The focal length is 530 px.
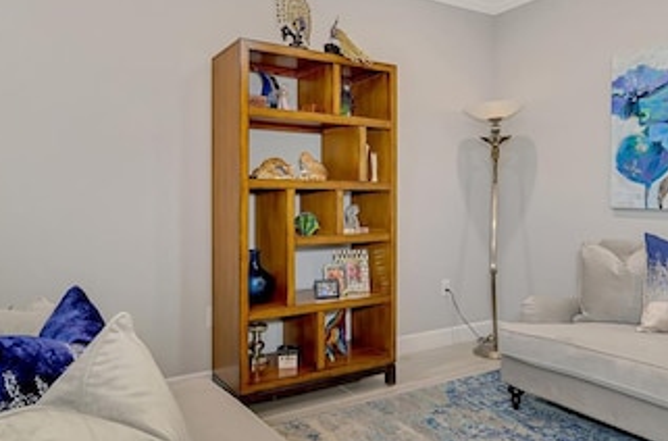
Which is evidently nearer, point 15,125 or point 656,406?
point 656,406

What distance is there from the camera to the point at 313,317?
10.4 ft

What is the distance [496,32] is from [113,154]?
121 inches

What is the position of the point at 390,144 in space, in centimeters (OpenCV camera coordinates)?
(35, -47, 323)

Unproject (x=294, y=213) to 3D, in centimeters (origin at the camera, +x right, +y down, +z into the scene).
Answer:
(-21, -5, 295)

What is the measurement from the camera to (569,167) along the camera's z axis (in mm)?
3685

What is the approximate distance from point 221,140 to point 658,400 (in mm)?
2429

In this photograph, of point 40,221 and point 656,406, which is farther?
point 40,221

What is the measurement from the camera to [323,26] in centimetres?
348

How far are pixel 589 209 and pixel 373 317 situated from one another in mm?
1650

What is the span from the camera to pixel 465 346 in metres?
4.07

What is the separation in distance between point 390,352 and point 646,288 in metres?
1.46

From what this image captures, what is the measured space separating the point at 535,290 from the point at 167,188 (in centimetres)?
269

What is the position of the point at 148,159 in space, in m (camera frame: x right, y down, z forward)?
(-1.01, -0.34, 2.97)

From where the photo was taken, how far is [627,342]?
242 cm

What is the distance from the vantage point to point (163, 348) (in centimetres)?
305

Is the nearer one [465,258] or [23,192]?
[23,192]

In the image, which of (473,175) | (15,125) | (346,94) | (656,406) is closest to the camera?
(656,406)

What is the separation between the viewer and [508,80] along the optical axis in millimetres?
4128

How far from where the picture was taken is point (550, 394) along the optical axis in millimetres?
2641

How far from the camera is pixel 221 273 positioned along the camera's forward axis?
9.92 feet

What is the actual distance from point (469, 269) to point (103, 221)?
269cm

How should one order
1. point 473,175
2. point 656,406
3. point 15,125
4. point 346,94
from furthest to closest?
point 473,175
point 346,94
point 15,125
point 656,406
